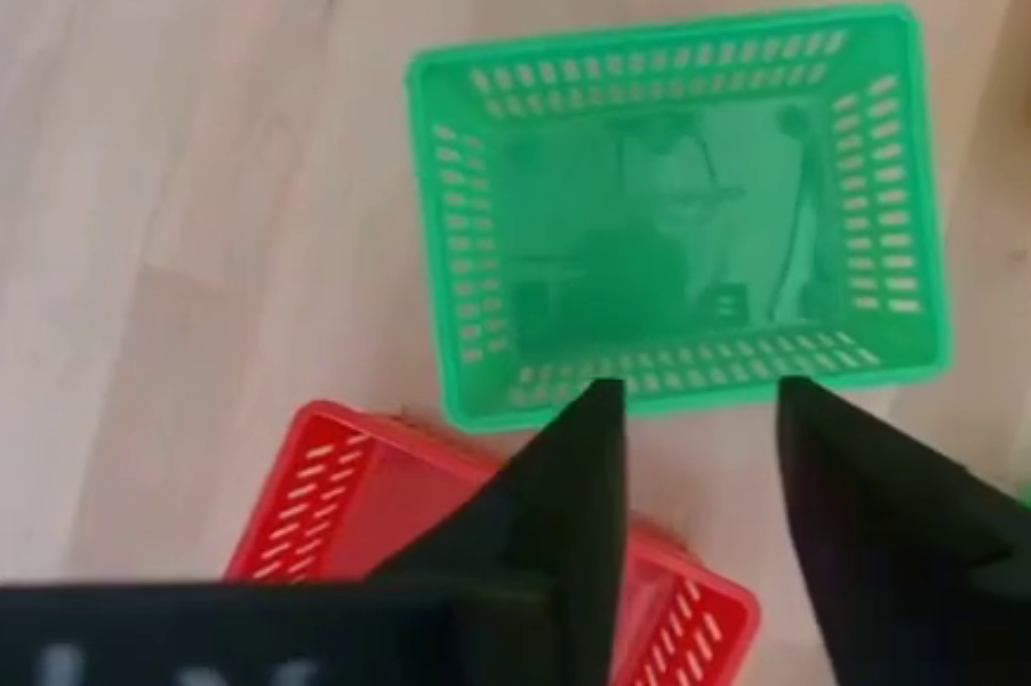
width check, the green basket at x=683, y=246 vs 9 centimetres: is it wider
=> Yes
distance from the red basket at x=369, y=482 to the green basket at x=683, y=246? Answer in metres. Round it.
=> Around 0.14 metres
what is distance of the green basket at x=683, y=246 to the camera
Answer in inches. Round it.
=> Around 11 inches
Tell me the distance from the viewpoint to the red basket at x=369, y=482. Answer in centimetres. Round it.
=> Around 27 centimetres
